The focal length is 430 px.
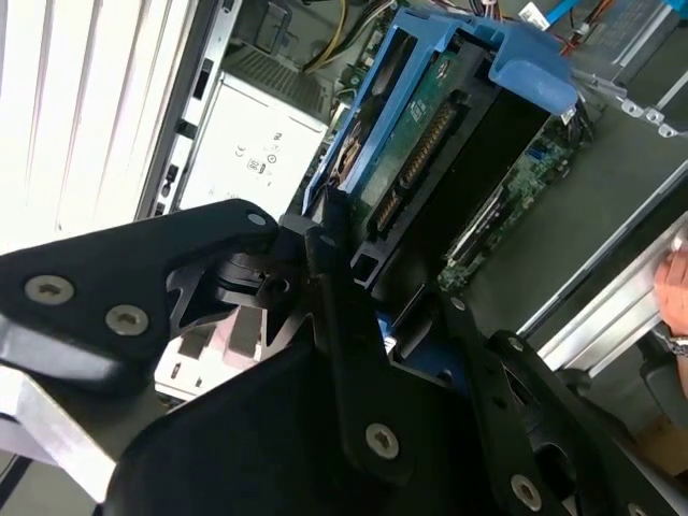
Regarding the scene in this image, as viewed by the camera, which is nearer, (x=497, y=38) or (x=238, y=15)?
(x=497, y=38)

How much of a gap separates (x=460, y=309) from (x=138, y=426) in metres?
0.09

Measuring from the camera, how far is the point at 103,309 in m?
0.07

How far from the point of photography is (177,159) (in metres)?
0.30

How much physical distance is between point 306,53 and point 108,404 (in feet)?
1.33

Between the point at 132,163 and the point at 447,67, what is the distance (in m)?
0.45

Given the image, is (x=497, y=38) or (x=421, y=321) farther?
(x=421, y=321)

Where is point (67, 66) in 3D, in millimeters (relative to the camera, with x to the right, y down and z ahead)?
(-277, -191, 425)

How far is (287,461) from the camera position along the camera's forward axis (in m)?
0.06

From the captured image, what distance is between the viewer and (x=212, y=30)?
0.26 metres

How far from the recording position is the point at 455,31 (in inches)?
4.56

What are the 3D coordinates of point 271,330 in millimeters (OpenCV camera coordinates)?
(-18, 19, 107)

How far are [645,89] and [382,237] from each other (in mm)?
276

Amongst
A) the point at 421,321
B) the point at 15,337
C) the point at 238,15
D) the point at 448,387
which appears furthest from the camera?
the point at 238,15

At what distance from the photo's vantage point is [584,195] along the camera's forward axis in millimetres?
397

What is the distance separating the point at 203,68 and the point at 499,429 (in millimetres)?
268

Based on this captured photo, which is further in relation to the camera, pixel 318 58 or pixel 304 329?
pixel 318 58

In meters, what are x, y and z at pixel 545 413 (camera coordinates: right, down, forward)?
(0.048, 0.037, 0.100)

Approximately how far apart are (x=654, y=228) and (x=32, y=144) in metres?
0.61

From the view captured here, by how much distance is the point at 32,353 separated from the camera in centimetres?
6.1

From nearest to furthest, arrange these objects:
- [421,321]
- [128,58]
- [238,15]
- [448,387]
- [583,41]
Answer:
[448,387] → [421,321] → [238,15] → [583,41] → [128,58]

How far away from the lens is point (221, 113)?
0.29 metres

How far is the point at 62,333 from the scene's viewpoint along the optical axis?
61 mm
